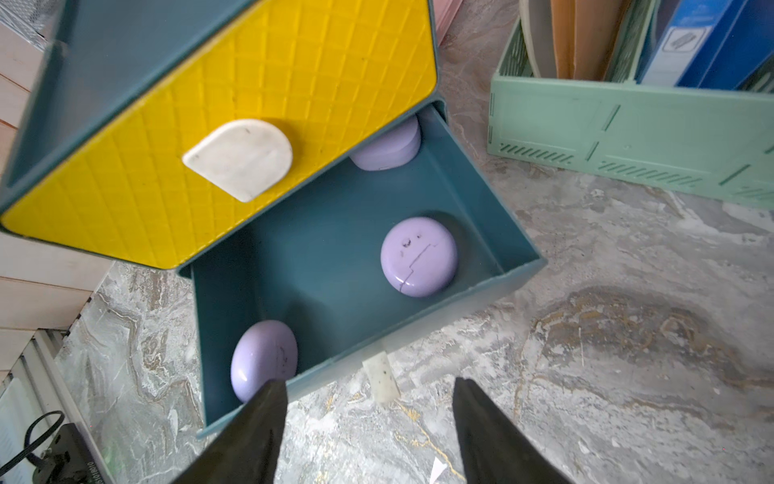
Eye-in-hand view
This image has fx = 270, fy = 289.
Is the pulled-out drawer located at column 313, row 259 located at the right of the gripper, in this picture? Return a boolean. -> False
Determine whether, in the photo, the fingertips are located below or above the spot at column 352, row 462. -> Above.
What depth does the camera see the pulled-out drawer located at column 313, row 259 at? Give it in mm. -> 213 millimetres.
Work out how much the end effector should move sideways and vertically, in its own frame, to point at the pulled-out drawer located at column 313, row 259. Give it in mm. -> Left 48 millimetres, then down 21 millimetres.
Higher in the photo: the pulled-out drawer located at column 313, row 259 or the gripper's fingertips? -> The pulled-out drawer located at column 313, row 259.
